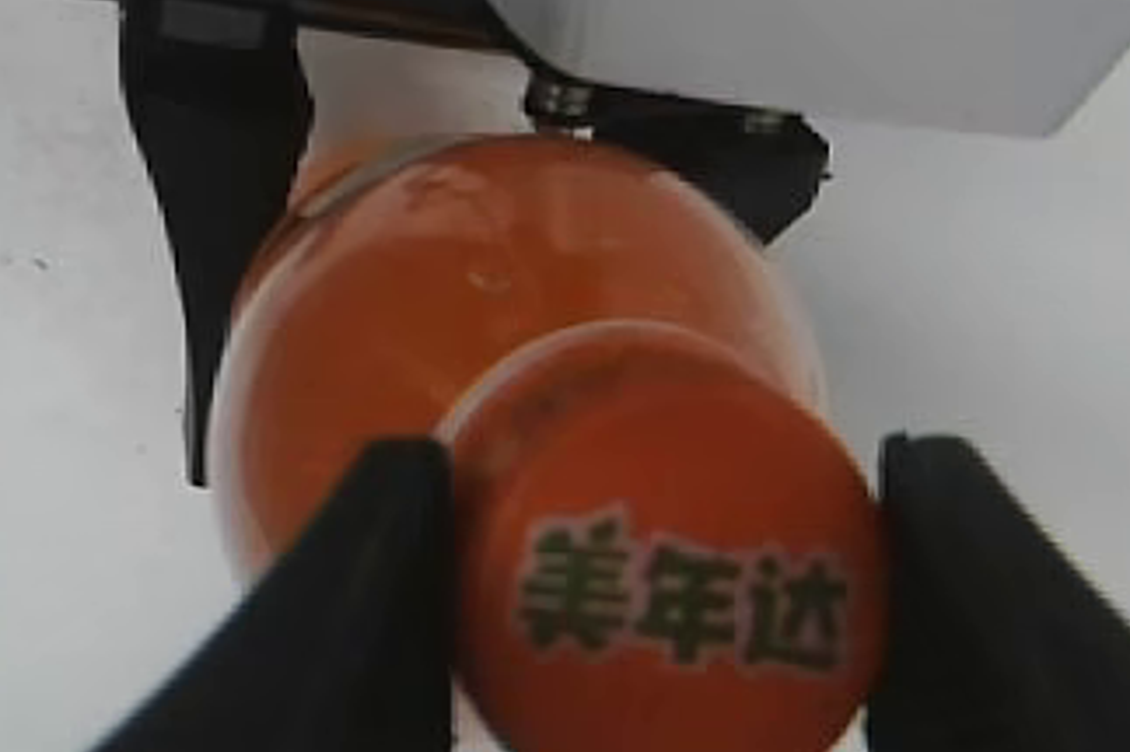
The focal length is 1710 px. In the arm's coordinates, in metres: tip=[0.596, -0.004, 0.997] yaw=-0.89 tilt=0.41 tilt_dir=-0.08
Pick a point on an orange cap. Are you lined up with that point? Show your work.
Orange cap: at (662, 613)
Where the gripper would land: (670, 573)
Offset right in the picture ≈ -0.006 m
Offset up in the picture ≈ 0.004 m
Picture right, in the arm's axes = (cos(yaw), sin(yaw)) = (cos(-0.89), sin(-0.89)) = (0.629, -0.777)
Picture up, in the arm's axes = (-sin(yaw), cos(yaw)) = (0.777, 0.629)
Move = offset right × picture right + offset up × picture up = -0.006 × (0.629, -0.777) + 0.004 × (0.777, 0.629) = (-0.001, 0.007) m
Goal = tip + move = (0.596, -0.004) + (-0.001, 0.007) = (0.595, 0.003) m
Length of the move = √((-0.001)² + 0.007²) = 0.007 m
Lined up (within 0.02 m)? 0.007 < 0.02, so yes
